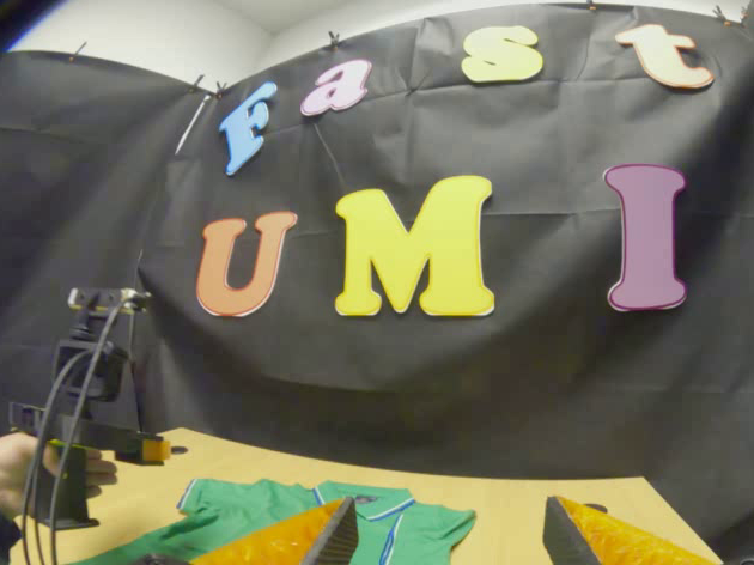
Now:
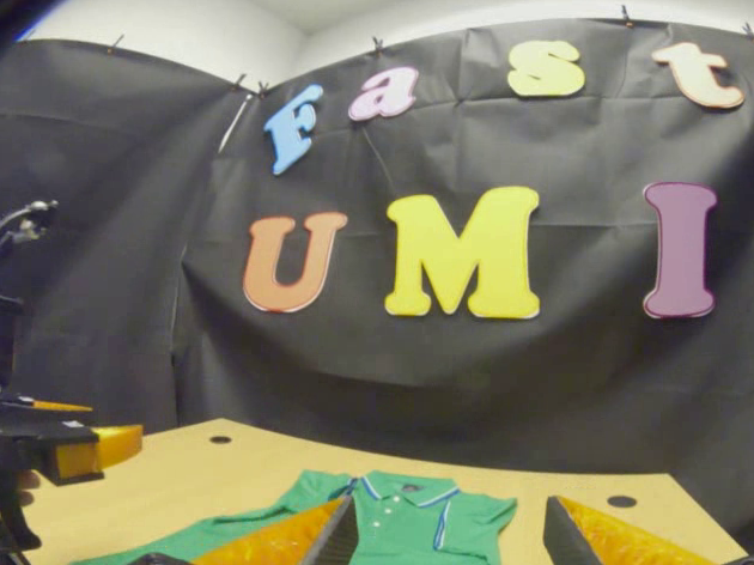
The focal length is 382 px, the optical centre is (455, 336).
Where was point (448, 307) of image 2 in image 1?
[399, 305]
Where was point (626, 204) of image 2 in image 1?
[587, 189]
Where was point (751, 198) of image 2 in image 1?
[722, 180]
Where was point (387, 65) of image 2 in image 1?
[341, 58]
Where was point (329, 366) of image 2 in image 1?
[281, 372]
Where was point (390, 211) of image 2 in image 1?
[339, 207]
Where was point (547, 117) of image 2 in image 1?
[502, 103]
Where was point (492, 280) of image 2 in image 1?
[444, 275]
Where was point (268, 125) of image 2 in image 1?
[223, 124]
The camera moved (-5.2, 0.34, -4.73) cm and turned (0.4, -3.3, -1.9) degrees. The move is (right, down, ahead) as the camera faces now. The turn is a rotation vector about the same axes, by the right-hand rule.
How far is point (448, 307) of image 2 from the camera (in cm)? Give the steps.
Match in image 1: (399, 305)
Lens distortion: small
Without the rotation = (399, 305) rotated by (-0.4, 3.3, 1.9) degrees = (422, 306)
Parallax in x = 422 − 448 = -26 px
Pixels from centre = 422 − 455 = -33 px
Depth = (focal length × move right − pixels from centre × move ahead) / parallax = (382 × (-5.2) − (-33) × (-4.73)) / (-26) = (-1986.4 − 156.09) / (-26) = -2142.49 / (-26) = 82.4 cm
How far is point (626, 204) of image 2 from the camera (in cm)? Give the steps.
Match in image 1: (587, 189)
Lens distortion: too large to triangulate
Estimated depth ≈ 67.6 cm
